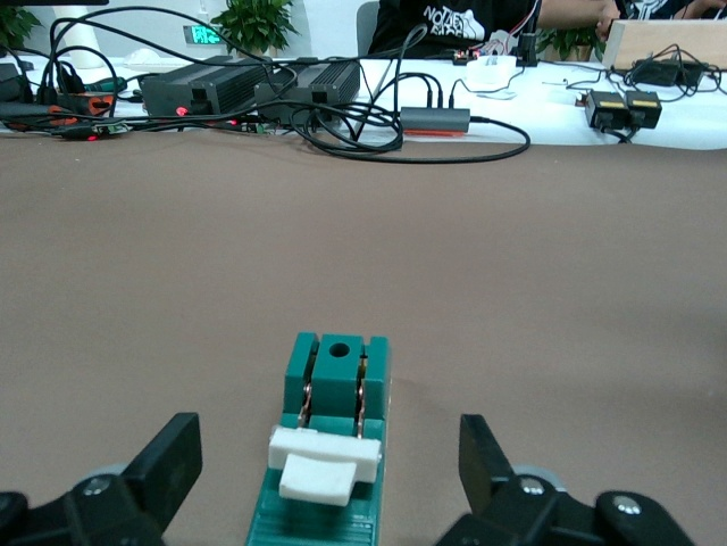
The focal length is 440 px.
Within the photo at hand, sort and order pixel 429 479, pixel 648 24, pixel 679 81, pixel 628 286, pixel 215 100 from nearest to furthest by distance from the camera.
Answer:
pixel 429 479 < pixel 628 286 < pixel 215 100 < pixel 679 81 < pixel 648 24

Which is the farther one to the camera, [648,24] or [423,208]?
[648,24]

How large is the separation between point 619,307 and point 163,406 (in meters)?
0.28

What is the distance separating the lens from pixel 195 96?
637 millimetres

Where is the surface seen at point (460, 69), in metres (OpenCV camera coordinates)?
(0.217, -0.479, 1.010)

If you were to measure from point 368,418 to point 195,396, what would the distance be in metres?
0.10

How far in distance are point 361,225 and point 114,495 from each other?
298 millimetres

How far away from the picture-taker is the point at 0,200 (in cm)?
42.8

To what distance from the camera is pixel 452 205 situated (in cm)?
41.0

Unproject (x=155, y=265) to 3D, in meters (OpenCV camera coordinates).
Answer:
(-0.160, -0.009, 0.332)

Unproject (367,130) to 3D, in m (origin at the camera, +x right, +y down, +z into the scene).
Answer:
(0.001, -0.201, 0.599)

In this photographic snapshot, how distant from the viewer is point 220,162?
507 mm

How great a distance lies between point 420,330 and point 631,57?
40.60 inches

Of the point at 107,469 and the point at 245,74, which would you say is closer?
the point at 107,469

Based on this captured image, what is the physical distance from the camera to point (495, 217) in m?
0.39

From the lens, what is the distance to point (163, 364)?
0.813ft

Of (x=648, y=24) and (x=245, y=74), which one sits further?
(x=648, y=24)

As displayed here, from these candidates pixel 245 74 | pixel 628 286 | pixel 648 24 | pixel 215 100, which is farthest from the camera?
pixel 648 24

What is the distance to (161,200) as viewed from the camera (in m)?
0.42

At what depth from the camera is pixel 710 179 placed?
1.494 ft

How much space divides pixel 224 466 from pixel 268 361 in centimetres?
6.6

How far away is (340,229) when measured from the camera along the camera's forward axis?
14.74 inches

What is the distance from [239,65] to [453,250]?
585 millimetres
